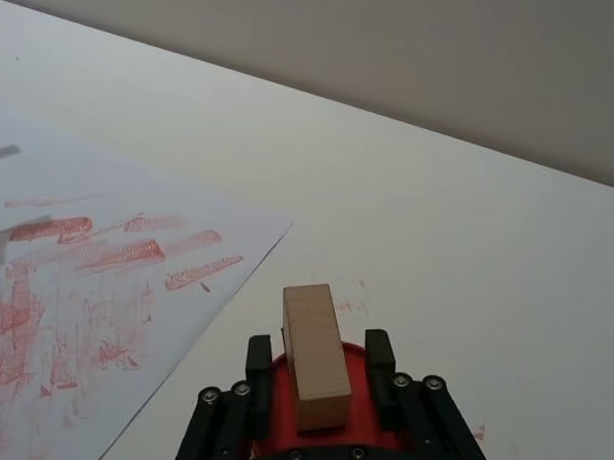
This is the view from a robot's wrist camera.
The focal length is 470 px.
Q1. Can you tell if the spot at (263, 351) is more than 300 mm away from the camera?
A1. nope

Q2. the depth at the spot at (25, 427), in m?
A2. 0.180

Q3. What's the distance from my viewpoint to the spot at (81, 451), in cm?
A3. 17.5

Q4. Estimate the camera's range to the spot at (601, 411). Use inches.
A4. 7.8

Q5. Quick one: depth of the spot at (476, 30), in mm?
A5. 294

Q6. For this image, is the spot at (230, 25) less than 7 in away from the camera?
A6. nope

